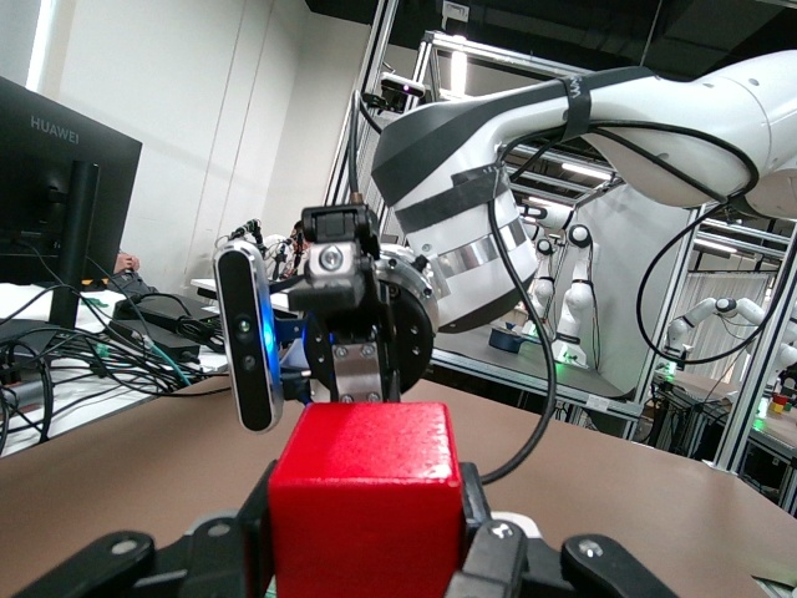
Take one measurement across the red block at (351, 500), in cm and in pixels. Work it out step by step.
Physical size ≈ 4.8 cm
Edges: (269, 500), (461, 500)
Size in the image = 461 − 269 = 192 px
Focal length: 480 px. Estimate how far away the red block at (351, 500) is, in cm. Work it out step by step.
Depth = focal length × physical size / size in the image = 480 × 4.8 / 192 = 12.0 cm
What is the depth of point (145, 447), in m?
0.61
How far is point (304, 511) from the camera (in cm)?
11.9
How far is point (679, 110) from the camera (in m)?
0.36
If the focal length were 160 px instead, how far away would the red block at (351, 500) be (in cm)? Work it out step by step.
Depth = focal length × physical size / size in the image = 160 × 4.8 / 192 = 4.0 cm
